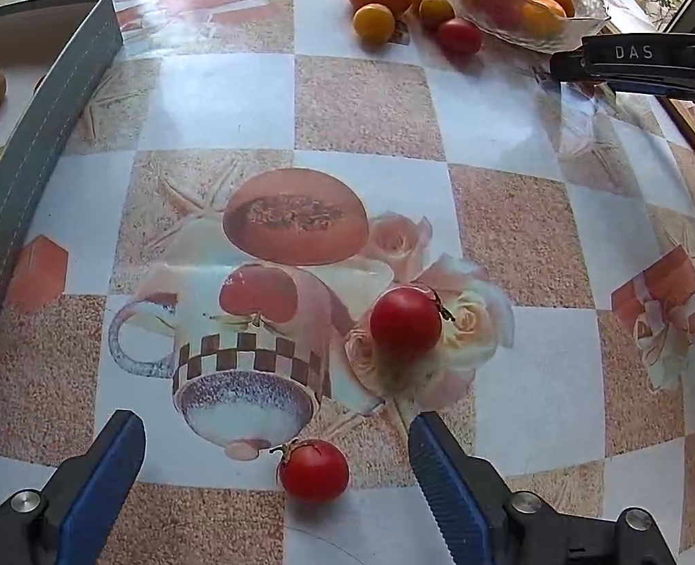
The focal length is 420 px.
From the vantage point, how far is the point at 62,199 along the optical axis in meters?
0.14

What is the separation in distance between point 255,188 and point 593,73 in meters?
0.19

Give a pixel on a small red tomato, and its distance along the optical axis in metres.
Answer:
[313,470], 0.111 metres

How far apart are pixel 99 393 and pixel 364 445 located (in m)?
0.09

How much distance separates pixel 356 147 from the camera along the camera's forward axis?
0.17 m

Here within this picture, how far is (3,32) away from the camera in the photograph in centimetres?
15.0

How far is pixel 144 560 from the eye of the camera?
0.341 ft

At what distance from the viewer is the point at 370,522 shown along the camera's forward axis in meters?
0.12

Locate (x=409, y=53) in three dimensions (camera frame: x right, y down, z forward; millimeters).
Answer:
(37, -122, 202)

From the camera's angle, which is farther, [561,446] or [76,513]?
[561,446]

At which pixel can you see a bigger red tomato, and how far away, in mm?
(406,322), 128 mm

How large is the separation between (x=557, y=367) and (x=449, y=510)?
0.302 ft

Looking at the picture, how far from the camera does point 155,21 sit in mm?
187

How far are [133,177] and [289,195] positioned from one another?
0.209 feet

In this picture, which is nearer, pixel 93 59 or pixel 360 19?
pixel 93 59

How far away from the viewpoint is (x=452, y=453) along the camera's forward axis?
95mm

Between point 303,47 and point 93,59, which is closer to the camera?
point 93,59

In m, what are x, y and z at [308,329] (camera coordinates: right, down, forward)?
(-0.013, 0.016, 0.141)

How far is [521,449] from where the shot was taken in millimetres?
139
